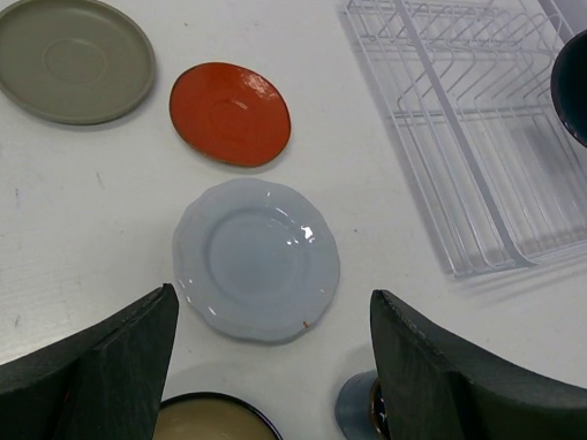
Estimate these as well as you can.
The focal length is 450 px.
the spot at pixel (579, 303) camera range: 20.5 inches
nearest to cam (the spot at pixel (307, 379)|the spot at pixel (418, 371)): the spot at pixel (418, 371)
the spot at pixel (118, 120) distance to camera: 16.5 inches
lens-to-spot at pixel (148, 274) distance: 14.6 inches
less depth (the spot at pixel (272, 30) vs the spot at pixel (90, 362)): the spot at pixel (90, 362)
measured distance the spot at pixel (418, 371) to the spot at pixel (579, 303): 20.8 inches
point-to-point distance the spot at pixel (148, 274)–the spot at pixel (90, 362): 11.7 inches
